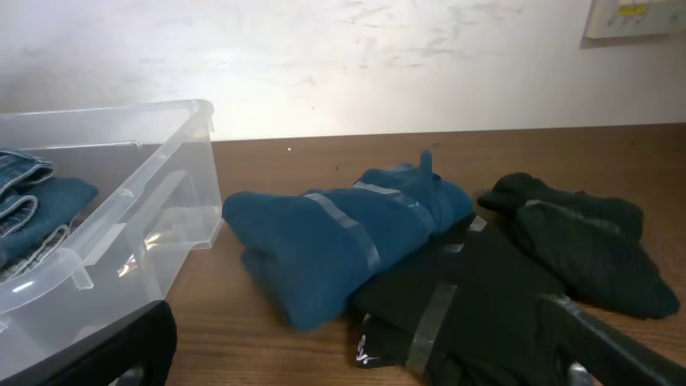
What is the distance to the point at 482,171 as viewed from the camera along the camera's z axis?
18.92 inches

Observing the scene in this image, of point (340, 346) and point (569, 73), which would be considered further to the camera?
point (569, 73)

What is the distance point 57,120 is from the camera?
376 millimetres

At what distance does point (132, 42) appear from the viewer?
21.90 inches

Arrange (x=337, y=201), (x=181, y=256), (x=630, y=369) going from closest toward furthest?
(x=630, y=369) → (x=337, y=201) → (x=181, y=256)

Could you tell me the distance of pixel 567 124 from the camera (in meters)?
0.583

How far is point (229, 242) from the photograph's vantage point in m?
0.380

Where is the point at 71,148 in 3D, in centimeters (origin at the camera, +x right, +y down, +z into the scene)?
(-30.3, -4.9, 38.9)

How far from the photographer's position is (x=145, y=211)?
0.243 m

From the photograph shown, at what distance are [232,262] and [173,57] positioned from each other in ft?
1.298

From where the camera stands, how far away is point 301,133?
625 millimetres

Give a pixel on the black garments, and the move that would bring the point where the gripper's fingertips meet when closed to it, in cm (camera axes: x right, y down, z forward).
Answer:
[515,290], offset (12.0, 3.3, 14.2)

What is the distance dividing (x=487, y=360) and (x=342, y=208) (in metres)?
0.149

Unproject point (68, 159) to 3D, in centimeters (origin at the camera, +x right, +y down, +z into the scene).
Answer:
(-31.2, -3.7, 39.5)

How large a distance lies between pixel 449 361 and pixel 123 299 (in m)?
0.214

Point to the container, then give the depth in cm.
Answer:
(161,171), 25.8 cm

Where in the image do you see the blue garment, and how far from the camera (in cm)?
[343,236], 26.7 cm

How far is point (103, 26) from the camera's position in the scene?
546 millimetres

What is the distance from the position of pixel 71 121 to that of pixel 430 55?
482 millimetres
